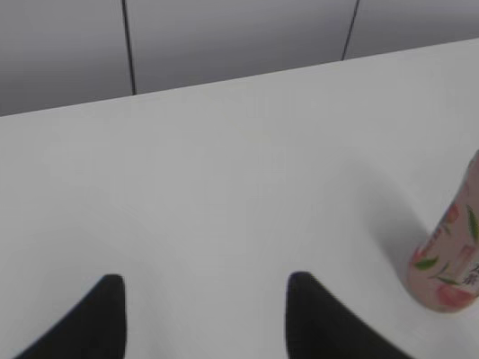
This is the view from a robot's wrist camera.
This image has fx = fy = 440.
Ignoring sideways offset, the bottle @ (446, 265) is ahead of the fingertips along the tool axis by 23.6 cm.
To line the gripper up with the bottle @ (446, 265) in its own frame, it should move 21.3 cm to the right and 13.7 cm down.
